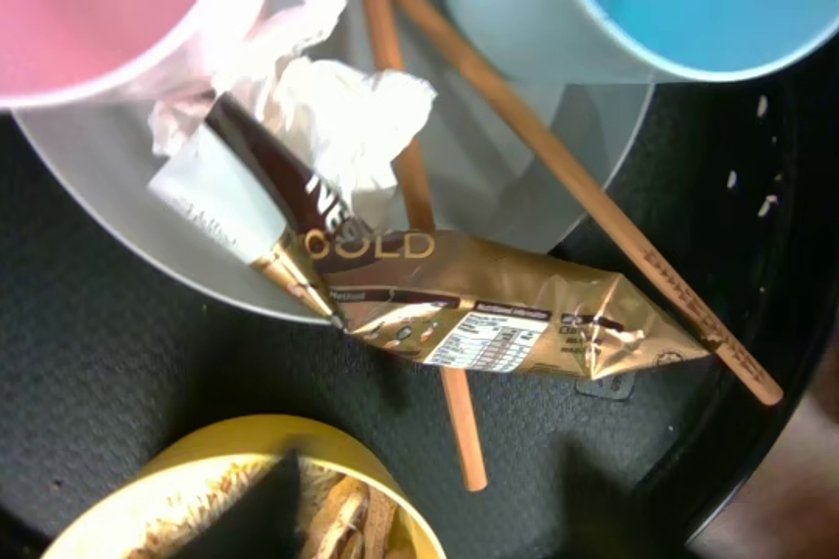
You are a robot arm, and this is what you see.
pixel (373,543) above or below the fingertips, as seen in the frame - below
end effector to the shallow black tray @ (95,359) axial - 6.5 cm
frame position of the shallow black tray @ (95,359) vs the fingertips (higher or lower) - higher
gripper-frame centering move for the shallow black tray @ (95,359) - left by 11.1 cm, down by 2.3 cm
